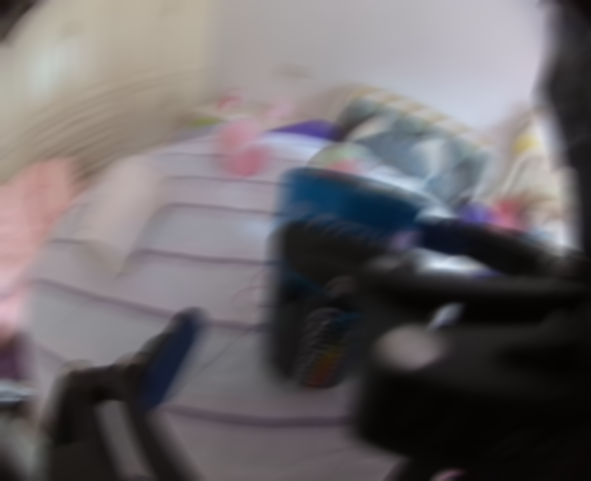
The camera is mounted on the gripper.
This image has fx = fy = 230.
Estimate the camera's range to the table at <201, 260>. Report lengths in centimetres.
19.0 centimeters.
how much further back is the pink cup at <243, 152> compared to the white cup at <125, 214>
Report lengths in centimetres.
11.1 centimeters.
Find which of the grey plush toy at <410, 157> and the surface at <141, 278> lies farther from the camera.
The grey plush toy at <410, 157>.
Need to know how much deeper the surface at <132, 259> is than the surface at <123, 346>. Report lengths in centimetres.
5.5 centimeters.
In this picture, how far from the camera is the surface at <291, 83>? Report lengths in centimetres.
120.6 centimeters.
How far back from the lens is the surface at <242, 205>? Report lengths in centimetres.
25.0 centimeters.
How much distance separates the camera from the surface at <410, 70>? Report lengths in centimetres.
77.2 centimeters.
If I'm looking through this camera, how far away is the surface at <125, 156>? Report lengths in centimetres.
140.6 centimeters.
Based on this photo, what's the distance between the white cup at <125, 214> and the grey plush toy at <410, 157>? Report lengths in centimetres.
81.9 centimeters.
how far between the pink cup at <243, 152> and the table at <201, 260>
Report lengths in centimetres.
14.8 centimeters.
